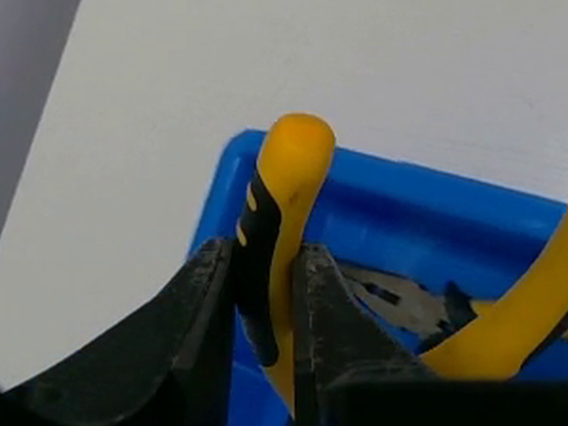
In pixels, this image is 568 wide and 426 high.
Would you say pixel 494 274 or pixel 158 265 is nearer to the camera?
pixel 494 274

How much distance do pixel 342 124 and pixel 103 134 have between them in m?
0.16

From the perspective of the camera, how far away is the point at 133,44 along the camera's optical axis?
1.488 feet

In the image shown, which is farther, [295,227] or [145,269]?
[145,269]

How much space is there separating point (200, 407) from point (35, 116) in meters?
0.47

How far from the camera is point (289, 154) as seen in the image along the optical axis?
122mm

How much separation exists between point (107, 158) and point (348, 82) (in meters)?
0.16

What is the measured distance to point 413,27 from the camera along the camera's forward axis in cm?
35.4

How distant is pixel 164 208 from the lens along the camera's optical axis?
1.370 feet

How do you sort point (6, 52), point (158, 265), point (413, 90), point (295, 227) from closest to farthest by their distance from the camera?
point (295, 227) → point (413, 90) → point (158, 265) → point (6, 52)

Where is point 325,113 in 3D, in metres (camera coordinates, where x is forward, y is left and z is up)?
(0.372, -0.021, 0.050)

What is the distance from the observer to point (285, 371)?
0.16 m

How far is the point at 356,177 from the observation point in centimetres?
26.6

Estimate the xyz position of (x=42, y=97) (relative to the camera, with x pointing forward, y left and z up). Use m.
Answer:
(0.525, 0.170, 0.081)

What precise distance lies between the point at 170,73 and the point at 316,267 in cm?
32.9

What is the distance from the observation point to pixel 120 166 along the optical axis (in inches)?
17.33

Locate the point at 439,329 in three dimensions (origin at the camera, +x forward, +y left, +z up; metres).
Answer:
(0.309, -0.064, -0.048)

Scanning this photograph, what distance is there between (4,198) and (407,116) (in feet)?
1.01

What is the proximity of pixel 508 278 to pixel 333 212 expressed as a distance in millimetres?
88

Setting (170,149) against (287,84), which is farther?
(170,149)

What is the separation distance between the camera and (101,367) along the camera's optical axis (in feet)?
0.28

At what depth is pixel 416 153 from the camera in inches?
13.49

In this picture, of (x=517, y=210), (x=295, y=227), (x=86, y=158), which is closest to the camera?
(x=295, y=227)
